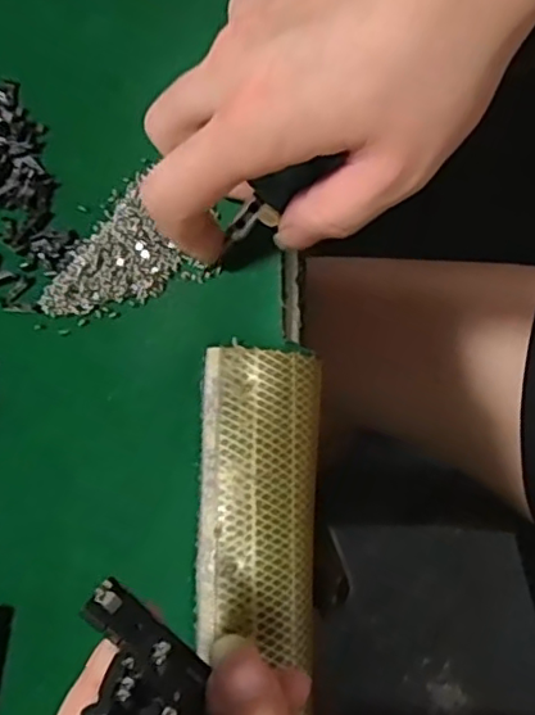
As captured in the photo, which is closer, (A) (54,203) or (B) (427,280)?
(A) (54,203)

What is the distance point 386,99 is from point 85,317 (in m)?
0.14

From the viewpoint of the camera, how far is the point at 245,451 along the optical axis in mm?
251

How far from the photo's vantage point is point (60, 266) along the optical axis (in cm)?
28.6

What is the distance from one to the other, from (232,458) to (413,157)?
0.12 meters

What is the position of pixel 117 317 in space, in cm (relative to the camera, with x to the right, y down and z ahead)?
(-5.4, -1.5, 28.0)

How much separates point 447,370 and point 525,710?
0.67m

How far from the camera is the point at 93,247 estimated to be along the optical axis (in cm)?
28.4

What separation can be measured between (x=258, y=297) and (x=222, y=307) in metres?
0.01

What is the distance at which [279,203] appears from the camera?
0.25 meters

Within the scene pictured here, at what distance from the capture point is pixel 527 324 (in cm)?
41.7

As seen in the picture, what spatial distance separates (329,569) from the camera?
86.5cm

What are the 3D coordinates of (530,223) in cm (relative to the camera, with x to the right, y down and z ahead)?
(55.0, -27.7, 142.7)

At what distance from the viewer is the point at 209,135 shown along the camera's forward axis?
0.22m

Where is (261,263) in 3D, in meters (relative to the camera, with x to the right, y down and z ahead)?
(-0.001, -0.035, 0.273)

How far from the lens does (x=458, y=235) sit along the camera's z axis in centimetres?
146.8

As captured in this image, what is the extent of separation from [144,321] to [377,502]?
76.1cm

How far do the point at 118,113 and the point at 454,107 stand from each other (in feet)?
0.52

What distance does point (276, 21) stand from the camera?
8.22 inches

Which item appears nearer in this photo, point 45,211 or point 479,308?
point 45,211

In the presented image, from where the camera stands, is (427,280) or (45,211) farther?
(427,280)
